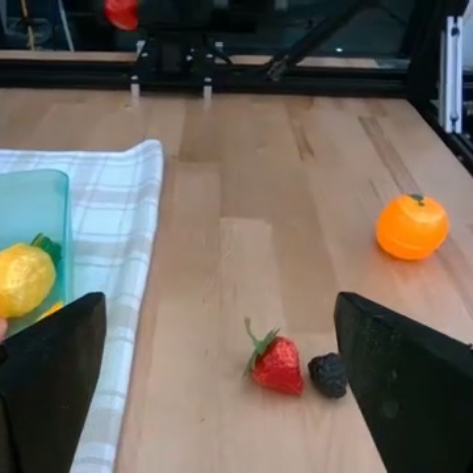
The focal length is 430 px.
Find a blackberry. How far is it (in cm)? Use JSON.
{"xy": [327, 373], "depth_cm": 26.3}
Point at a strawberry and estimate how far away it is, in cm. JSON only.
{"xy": [272, 368], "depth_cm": 25.8}
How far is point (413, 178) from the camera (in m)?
0.46
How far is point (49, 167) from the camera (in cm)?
46.3
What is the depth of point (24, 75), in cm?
64.7
